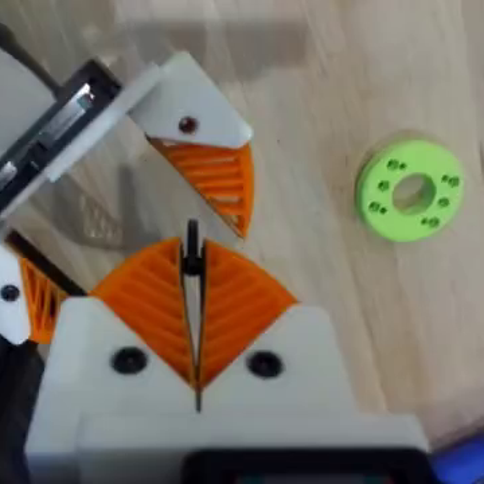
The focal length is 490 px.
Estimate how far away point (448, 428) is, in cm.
54.4
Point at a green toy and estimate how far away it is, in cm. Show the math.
Position in the image: (413, 162)
Endpoints: (356, 190), (463, 190)
Span in pixels = 463 − 356 = 107 px
True span ≈ 9.1 cm
Depth = focal length × true span / span in pixels = 490 × 9.1 / 107 = 41.7 cm
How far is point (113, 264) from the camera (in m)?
0.46
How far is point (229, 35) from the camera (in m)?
0.39
